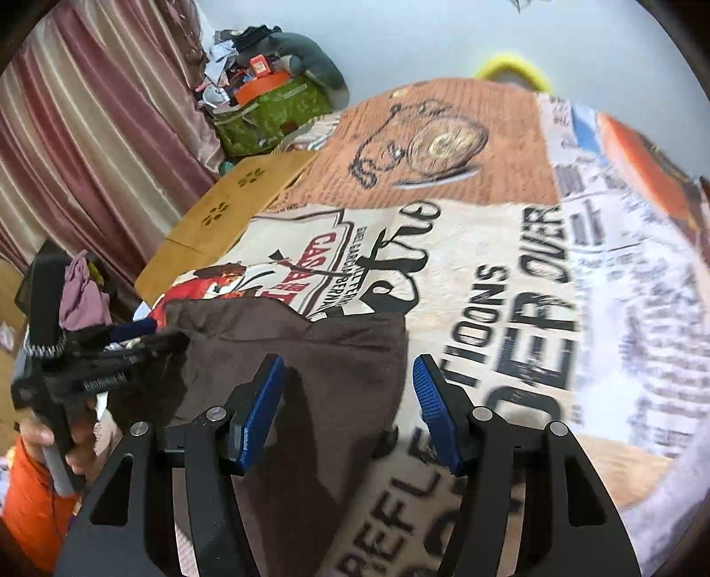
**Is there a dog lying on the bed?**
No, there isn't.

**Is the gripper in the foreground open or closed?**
The gripper is open.

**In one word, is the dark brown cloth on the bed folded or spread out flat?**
Folded

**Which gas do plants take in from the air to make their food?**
Plants take in carbon dioxide.

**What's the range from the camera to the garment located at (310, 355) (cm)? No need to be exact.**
14 centimeters

